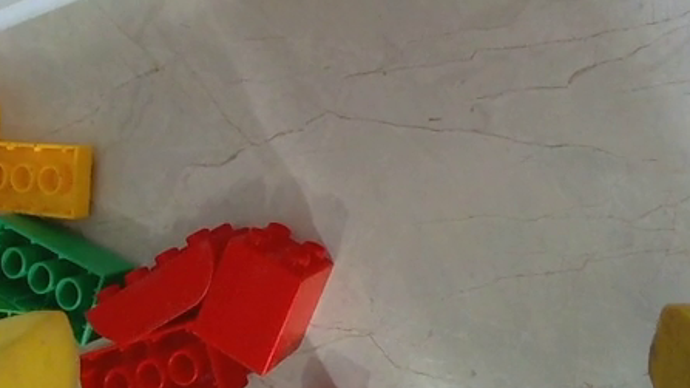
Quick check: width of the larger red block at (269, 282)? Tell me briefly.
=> To fit around the larger red block at (269, 282), the fingers should spread 3.9 centimeters.
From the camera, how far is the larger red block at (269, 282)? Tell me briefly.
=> The estimated depth of the larger red block at (269, 282) from the camera is 21.0 centimeters.
